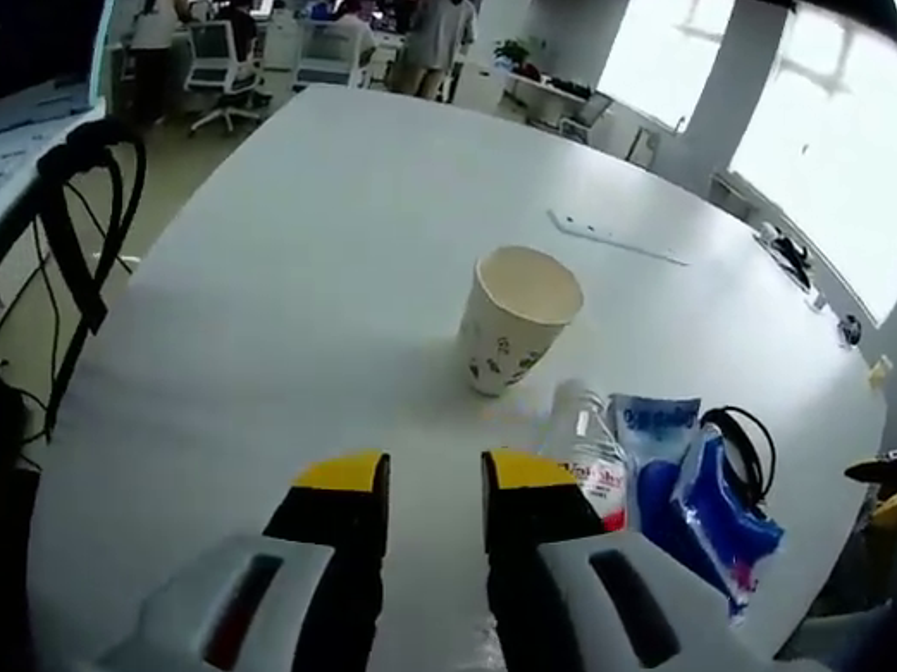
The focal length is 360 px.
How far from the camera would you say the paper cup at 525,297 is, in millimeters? Roughly 233 mm.
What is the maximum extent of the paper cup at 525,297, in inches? Roughly 3.6 in.
